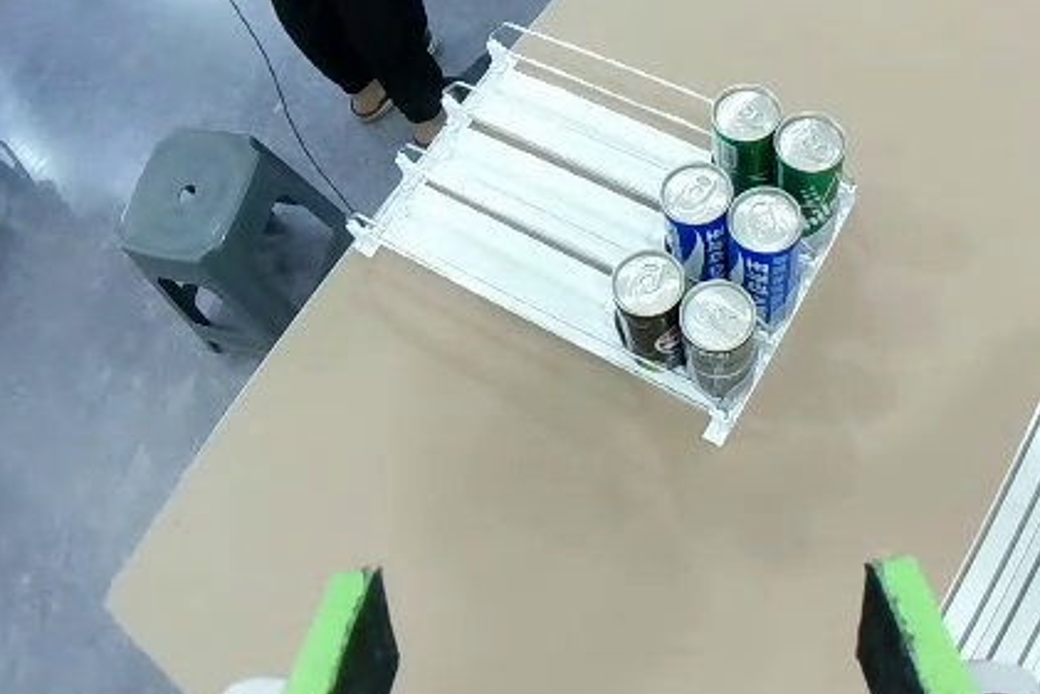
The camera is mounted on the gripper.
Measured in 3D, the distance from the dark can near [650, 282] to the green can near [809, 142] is 0.152 meters.
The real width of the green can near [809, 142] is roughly 0.046 meters.
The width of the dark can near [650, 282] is 0.042 meters.
